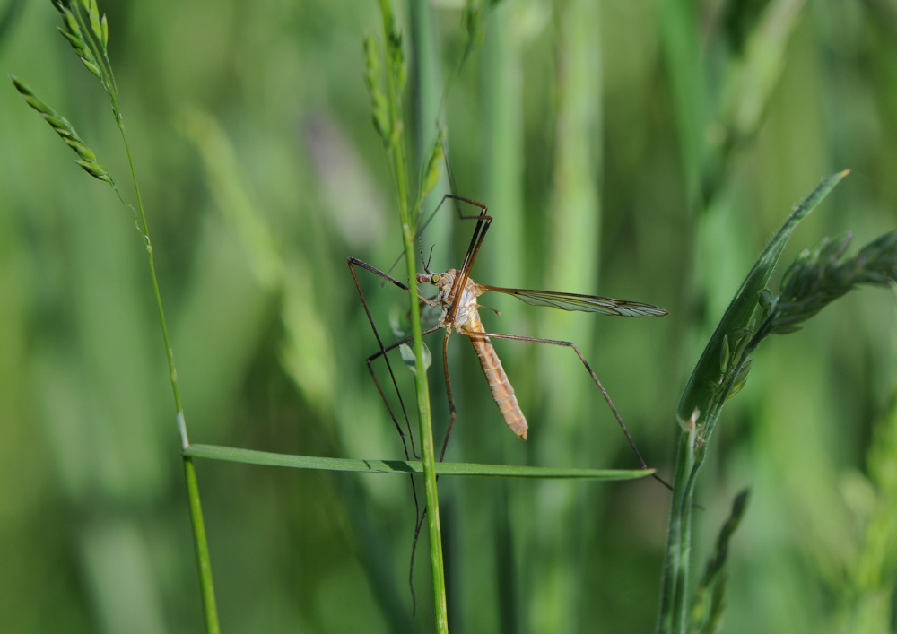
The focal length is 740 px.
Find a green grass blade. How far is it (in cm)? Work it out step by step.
Position in the image: (406, 466)
Edge pixels: (184, 452), (650, 473)
Size in pixels = √((650 - 184)² + (473 - 452)²) = 466 px
Actual size ≈ 4.4 cm
Depth = focal length × actual size / size in pixels = 740 × 4.4 / 466 = 7.0 cm
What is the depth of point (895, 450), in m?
0.088
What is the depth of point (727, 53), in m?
0.110
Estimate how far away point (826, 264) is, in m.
0.061
